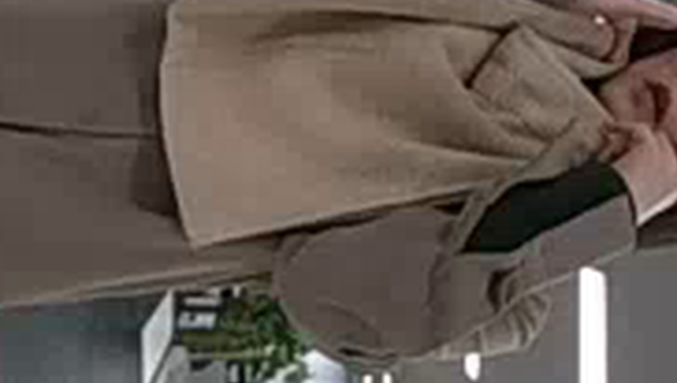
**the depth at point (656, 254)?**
3.60 m

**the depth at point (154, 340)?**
7.47 m

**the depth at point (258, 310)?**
9.63 m

